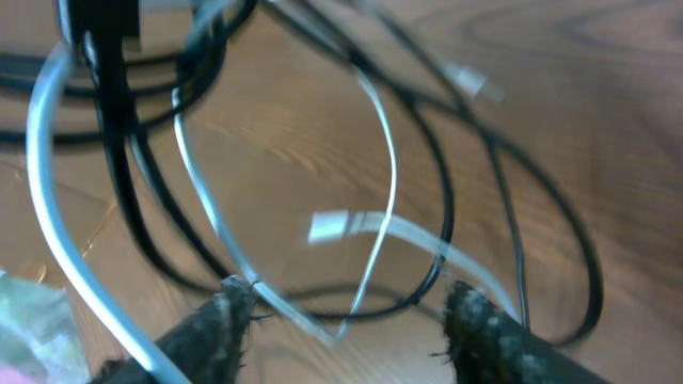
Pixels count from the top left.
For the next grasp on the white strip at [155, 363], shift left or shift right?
left
